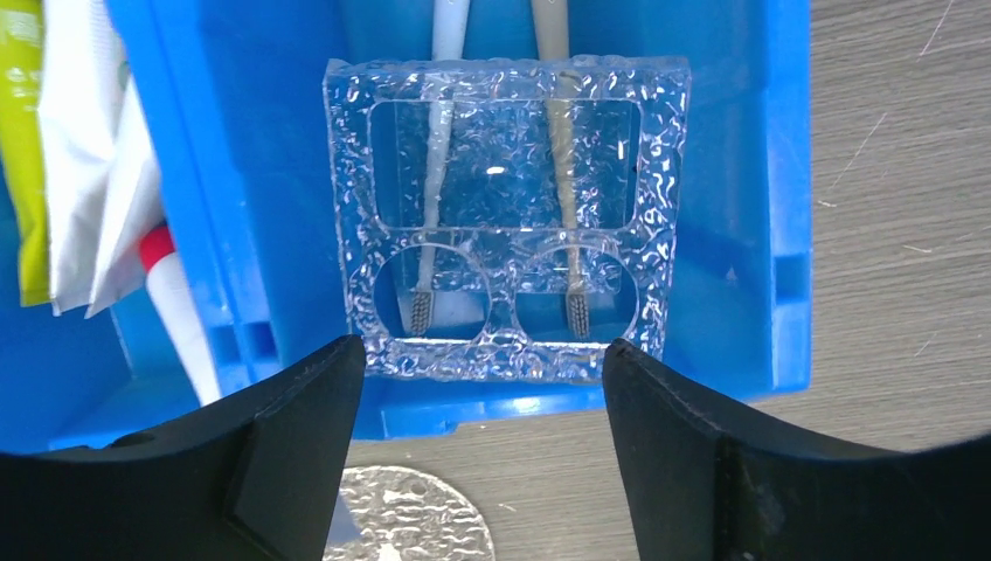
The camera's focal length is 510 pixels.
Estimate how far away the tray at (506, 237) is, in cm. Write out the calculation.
Real size ≈ 9.7 cm
Edge pixels: (507, 60), (507, 381)
Size in pixels = 381 − 60 = 321 px
Depth = focal length × real size ÷ size in pixels = 510 × 9.7 ÷ 321 = 15.4 cm
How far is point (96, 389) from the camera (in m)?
0.25
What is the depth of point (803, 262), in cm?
12.7
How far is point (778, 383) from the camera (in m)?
0.14
